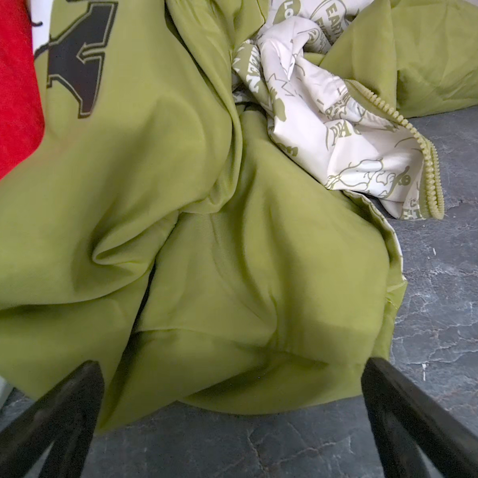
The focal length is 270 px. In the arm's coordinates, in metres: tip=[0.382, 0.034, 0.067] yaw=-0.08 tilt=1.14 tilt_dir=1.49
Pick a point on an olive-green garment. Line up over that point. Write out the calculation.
Olive-green garment: pixel (163, 178)
Spot straight below the gripper: (230, 401)
Error right in the image ≈ -0.028 m
Error up in the image ≈ 0.067 m
Image right, in the arm's axes = (cos(yaw), sin(yaw)) = (cos(-0.08), sin(-0.08)) = (0.997, -0.080)
Image up, in the arm's axes = (-sin(yaw), cos(yaw)) = (0.080, 0.997)
Move = error right × image right + error up × image up = -0.028 × (0.997, -0.080) + 0.067 × (0.080, 0.997) = (-0.023, 0.069) m
Goal = tip + move = (0.382, 0.034) + (-0.023, 0.069) = (0.359, 0.103) m
Distance to move = √((-0.023)² + 0.069²) = 0.073 m
Lined up before moving (within 0.02 m)? 0.073 ≥ 0.02, so no
